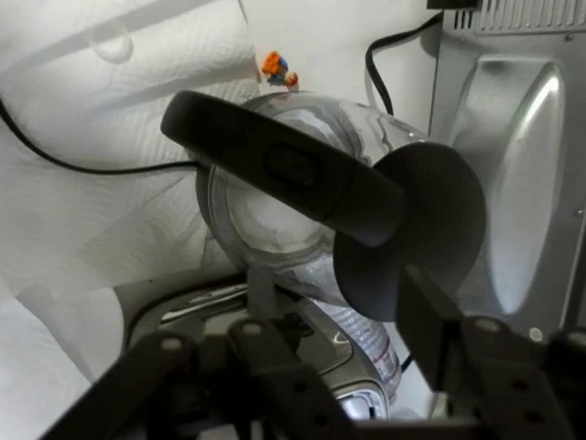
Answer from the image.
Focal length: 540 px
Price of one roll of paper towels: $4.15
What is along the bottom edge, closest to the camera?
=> Black gripper fingers
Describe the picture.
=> A robot gripper's view from above of a shiny rounded vessel with a black handle, surrounded by metallic appliances, white paper-like material and a small colourful object.
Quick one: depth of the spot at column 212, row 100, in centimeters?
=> about 29.7 centimetres
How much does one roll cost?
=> One roll costs $4.15.
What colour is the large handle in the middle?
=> Black
